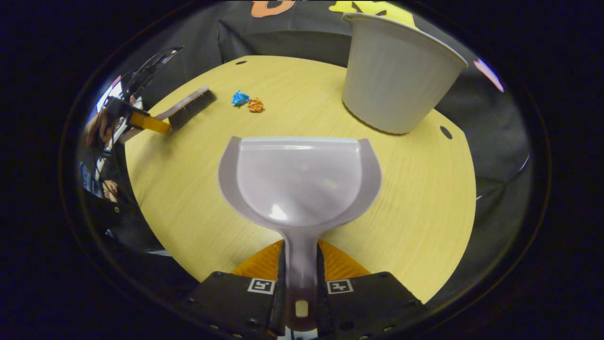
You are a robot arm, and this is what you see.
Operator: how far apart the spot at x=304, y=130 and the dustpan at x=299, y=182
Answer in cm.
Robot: Somewhere around 10.4 centimeters.
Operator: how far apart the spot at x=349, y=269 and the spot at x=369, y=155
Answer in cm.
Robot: Somewhere around 15.0 centimeters.
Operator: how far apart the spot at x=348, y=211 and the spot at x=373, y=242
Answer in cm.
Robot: Somewhere around 5.9 centimeters.
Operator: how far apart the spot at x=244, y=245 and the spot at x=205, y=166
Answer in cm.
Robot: Somewhere around 14.4 centimeters.
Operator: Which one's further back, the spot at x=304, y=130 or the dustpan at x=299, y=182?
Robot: The spot at x=304, y=130, I'd say.
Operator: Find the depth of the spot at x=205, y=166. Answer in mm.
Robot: Its depth is about 198 millimeters.
